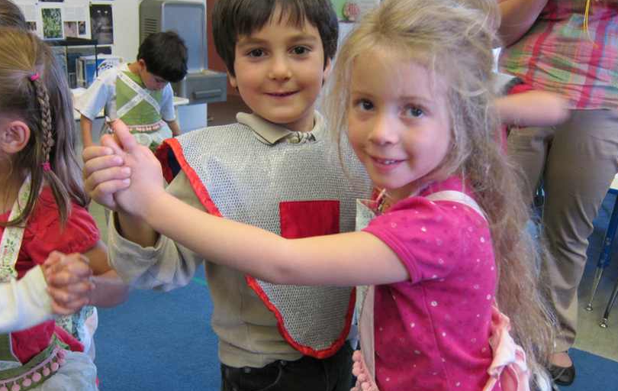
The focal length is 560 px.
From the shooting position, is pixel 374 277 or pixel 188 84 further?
pixel 188 84

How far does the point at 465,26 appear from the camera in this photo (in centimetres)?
77

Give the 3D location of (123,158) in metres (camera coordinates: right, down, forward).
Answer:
(-0.24, -0.05, 0.73)

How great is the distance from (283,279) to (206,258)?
118 mm

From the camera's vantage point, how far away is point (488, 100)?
31.9 inches

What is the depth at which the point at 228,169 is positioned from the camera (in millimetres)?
931

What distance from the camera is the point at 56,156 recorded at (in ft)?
3.47

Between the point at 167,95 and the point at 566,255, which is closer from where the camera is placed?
the point at 566,255

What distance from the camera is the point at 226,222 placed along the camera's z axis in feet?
2.38

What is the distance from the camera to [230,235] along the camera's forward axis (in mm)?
713

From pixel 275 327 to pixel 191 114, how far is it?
339 centimetres

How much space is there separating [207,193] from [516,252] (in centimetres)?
53

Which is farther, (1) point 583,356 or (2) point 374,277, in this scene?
(1) point 583,356

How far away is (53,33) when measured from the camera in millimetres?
3470

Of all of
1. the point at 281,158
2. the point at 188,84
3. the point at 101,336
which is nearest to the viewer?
the point at 281,158

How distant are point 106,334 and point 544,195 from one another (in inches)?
69.8

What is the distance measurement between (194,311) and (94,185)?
191 cm

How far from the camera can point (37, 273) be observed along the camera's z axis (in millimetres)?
852

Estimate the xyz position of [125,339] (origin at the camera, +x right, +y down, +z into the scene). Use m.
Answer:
(-0.74, 0.58, 2.31)

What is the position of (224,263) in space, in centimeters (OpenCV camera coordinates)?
(-11, 9, 73)

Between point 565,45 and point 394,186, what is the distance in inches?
44.4

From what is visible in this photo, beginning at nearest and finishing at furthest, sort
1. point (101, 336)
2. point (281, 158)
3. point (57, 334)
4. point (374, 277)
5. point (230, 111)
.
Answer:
point (374, 277) → point (281, 158) → point (57, 334) → point (101, 336) → point (230, 111)

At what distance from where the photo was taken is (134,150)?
744mm
